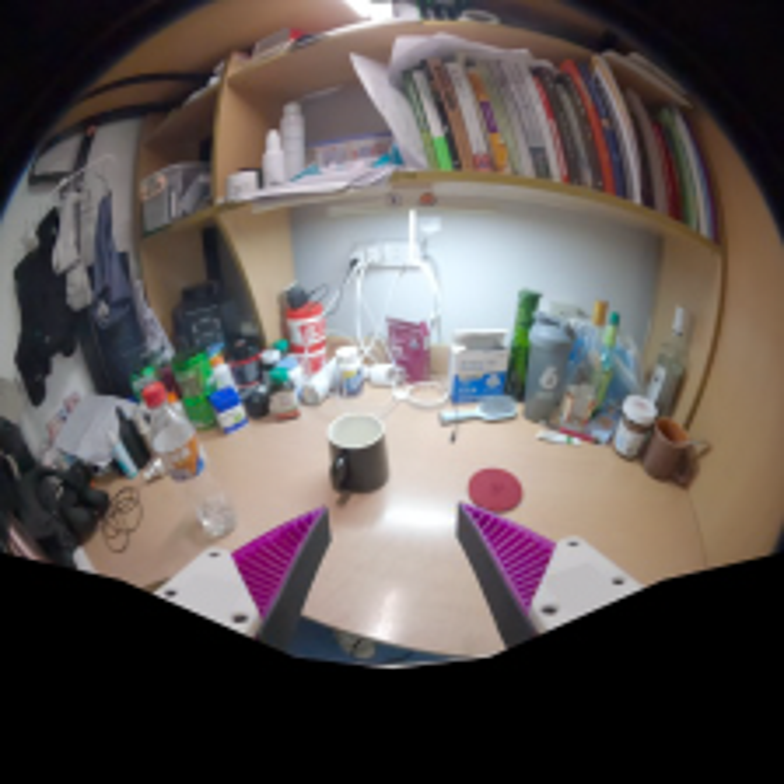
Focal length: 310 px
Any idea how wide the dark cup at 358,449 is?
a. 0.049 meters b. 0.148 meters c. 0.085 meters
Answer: c
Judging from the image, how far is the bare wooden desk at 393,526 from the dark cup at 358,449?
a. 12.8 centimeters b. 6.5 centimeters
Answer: a
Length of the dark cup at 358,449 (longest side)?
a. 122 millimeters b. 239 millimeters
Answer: a
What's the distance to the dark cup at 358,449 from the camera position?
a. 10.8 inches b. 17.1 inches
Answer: b
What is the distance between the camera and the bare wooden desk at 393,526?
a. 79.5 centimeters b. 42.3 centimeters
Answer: b
